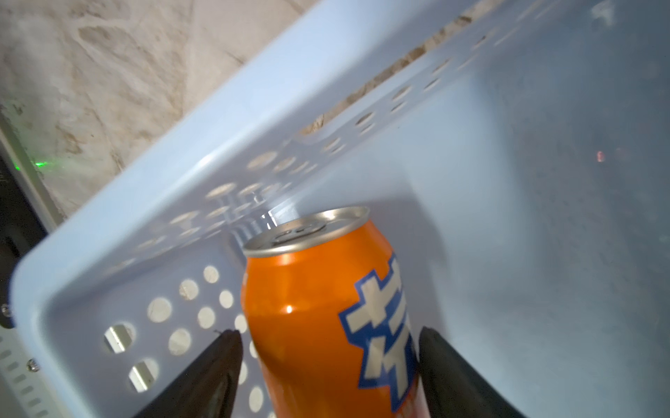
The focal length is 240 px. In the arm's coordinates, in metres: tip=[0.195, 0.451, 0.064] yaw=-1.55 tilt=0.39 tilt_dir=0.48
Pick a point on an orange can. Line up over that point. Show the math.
Orange can: pixel (324, 305)
Spot straight below the gripper: (331, 341)
Error right in the picture: about 0.003 m
Error up in the picture: about 0.026 m
Picture right, in the arm's axes = (cos(yaw), sin(yaw)) = (cos(-1.55), sin(-1.55)) = (0.021, -1.000)
Picture up, in the arm's axes = (-sin(yaw), cos(yaw)) = (1.000, 0.021)
Move = error right * picture right + error up * picture up = 0.003 * (0.021, -1.000) + 0.026 * (1.000, 0.021) = (0.026, -0.002) m
Goal = tip + move = (0.195, 0.451) + (0.026, -0.002) = (0.221, 0.449) m
Distance to move = sqrt(0.026^2 + (-0.002)^2) = 0.026 m
Already lined up (within 0.02 m)? 0.026 >= 0.02, so no
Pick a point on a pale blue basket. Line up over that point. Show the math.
Pale blue basket: pixel (522, 222)
Spot straight below the gripper: (331, 341)
Error right in the picture: about 0.086 m
Error up in the picture: about 0.042 m
Picture right, in the arm's axes = (cos(yaw), sin(yaw)) = (cos(-1.55), sin(-1.55)) = (0.021, -1.000)
Picture up, in the arm's axes = (-sin(yaw), cos(yaw)) = (1.000, 0.021)
Move = error right * picture right + error up * picture up = 0.086 * (0.021, -1.000) + 0.042 * (1.000, 0.021) = (0.044, -0.085) m
Goal = tip + move = (0.195, 0.451) + (0.044, -0.085) = (0.239, 0.366) m
Distance to move = sqrt(0.044^2 + (-0.085)^2) = 0.096 m
Already lined up (within 0.02 m)? 0.096 >= 0.02, so no
